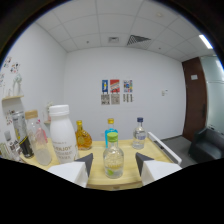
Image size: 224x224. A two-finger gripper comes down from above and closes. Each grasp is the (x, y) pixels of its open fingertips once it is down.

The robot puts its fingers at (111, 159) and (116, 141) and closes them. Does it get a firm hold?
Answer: Yes

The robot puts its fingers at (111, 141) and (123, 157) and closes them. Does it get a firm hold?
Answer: Yes

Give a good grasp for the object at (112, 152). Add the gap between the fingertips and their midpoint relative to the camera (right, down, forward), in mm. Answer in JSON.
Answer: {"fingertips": [[93, 150], [132, 148]], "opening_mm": 68, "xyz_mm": [3, 64, 141]}

